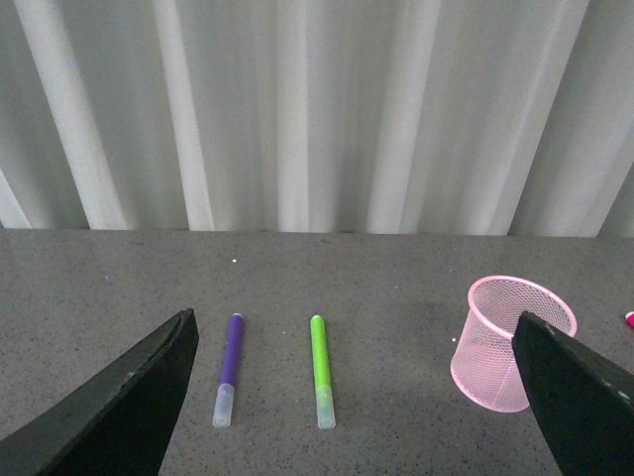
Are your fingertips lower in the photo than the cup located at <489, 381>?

no

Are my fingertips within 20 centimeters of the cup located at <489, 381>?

no

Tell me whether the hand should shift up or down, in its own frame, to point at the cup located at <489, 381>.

down

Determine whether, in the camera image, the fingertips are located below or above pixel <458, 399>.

above

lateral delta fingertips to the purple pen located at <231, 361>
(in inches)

left 3.8

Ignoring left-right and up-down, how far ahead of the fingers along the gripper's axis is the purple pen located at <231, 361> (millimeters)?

212

